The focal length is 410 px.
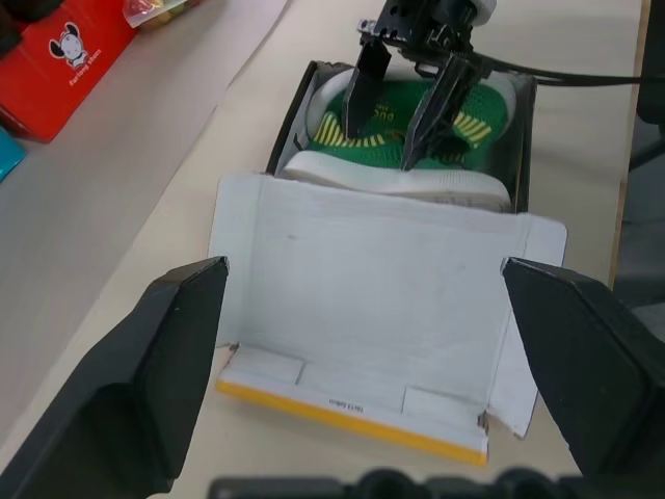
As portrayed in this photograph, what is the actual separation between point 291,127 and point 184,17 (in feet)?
0.946

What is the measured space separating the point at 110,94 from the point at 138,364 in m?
0.467

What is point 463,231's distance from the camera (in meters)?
0.224

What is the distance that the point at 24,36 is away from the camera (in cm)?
38.6

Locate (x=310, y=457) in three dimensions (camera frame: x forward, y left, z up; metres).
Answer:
(0.240, 0.012, -0.121)

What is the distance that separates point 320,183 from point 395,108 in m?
0.091

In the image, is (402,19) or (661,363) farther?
(402,19)

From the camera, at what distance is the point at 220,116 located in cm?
38.2

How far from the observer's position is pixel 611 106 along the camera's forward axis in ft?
1.095

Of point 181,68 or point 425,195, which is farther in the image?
point 181,68

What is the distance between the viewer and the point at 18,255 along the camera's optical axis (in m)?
0.345

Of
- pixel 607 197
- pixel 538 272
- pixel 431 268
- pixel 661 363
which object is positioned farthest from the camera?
pixel 607 197

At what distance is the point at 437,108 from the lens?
247 mm

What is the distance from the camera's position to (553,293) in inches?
3.19

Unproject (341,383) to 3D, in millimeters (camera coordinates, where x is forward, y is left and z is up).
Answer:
(243, -6, -78)

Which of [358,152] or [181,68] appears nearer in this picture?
[358,152]

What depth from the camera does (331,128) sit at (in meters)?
0.308

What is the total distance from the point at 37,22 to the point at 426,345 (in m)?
0.461

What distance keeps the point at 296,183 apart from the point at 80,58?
354 mm

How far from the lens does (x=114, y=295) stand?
1.031 ft

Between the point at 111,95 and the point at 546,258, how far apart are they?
1.458 ft

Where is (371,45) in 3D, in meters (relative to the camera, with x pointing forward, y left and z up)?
(0.278, -0.027, 0.140)

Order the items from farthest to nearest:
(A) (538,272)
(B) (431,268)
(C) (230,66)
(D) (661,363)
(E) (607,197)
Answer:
(C) (230,66) > (E) (607,197) > (B) (431,268) > (A) (538,272) > (D) (661,363)
